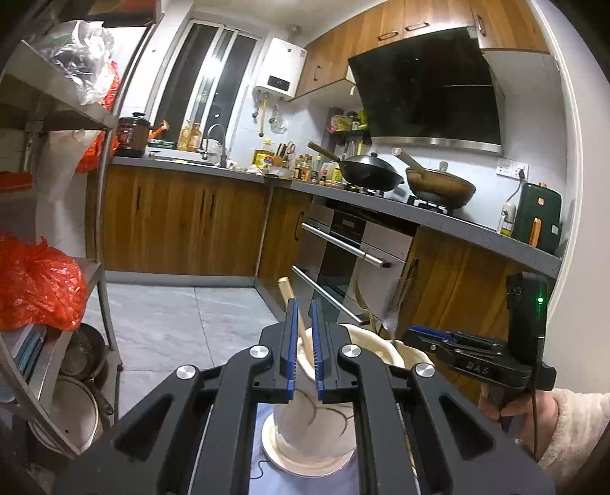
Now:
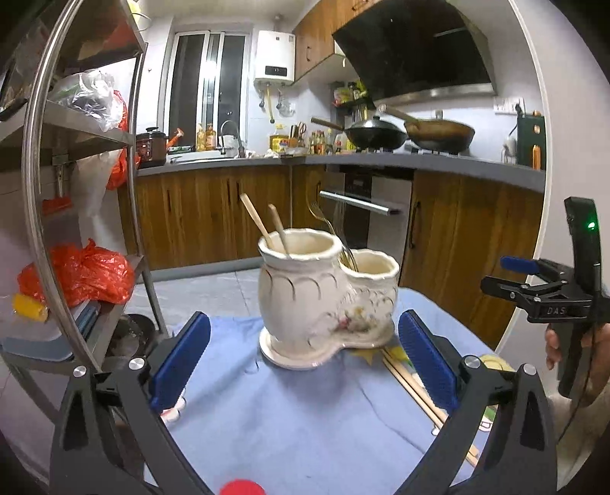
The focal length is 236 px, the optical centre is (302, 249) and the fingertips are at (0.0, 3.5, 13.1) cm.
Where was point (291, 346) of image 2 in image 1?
[303, 456]
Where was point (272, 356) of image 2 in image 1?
[277, 460]
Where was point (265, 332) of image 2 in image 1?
[268, 428]
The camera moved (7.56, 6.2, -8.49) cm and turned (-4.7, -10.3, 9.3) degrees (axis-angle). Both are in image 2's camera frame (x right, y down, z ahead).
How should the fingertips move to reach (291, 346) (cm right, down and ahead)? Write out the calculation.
In image 1: (303, 456)
Lens distortion: too large to triangulate
Depth ≈ 23.8 cm
Right of the camera ≈ -1.2 cm
Down from the camera ≈ 10.4 cm
Offset = (right, down, depth) - fingertips = (-1.2, 10.4, 23.8) - (0.0, 3.5, 13.1) = (-1.2, 6.9, 10.7) cm
Between the fingers? no
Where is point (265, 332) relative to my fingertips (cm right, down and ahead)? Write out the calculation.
In image 1: (268, 428)
Lens distortion: large, but it has little effect on this depth
With the camera's turn undone = (268, 428) rotated by (4.7, 10.3, -9.3) degrees = (337, 399)
Disparity in x = 337 - 265 = 72 px
Pixels from centre = 337 - 302 = 35 px
Depth = (focal length · move right - pixels from centre · move ahead) / disparity = (236 · 7.56 - 35 · (-8.49)) / 72 = (1784.16 - (-297.15)) / 72 = 2081.31 / 72 = 28.9 cm
Right of the camera ≈ -4.8 cm
Down from the camera ≈ 10.7 cm
Offset = (right, down, depth) - fingertips = (-4.8, 10.7, 28.9) - (0.0, 3.5, 13.1) = (-4.8, 7.2, 15.8) cm
Between the fingers? no
